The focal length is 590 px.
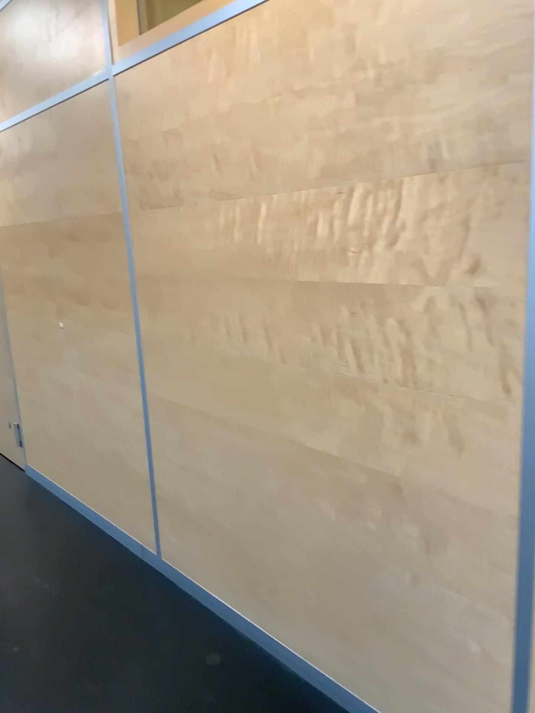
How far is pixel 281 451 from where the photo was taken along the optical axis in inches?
73.0

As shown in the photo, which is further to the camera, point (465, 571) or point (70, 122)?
point (70, 122)

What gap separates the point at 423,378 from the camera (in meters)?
1.40

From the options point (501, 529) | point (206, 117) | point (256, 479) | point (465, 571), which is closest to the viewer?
point (501, 529)

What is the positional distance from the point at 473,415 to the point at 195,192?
1.16m

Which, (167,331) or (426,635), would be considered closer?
(426,635)

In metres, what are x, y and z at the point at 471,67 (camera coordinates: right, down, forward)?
(0.41, -0.56, 1.18)

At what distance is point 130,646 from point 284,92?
75.8 inches

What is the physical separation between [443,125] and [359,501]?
0.98 metres

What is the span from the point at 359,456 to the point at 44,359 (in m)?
2.32

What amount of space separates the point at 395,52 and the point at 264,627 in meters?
1.85

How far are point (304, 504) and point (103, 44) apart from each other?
186cm

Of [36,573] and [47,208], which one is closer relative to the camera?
[36,573]

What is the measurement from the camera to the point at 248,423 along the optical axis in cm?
196

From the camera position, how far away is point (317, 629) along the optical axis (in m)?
1.87

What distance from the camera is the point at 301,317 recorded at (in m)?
1.69

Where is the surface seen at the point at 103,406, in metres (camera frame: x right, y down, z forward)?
(-0.78, 0.28, 2.82)

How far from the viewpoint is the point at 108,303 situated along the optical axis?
260cm

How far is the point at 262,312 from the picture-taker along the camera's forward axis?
181 cm

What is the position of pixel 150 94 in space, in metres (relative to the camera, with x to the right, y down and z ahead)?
(-0.41, -0.89, 2.07)

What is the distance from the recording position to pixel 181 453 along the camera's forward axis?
2.33 m

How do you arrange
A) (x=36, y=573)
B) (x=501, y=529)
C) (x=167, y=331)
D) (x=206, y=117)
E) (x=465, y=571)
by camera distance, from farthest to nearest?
(x=36, y=573) → (x=167, y=331) → (x=206, y=117) → (x=465, y=571) → (x=501, y=529)

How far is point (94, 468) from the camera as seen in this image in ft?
9.91
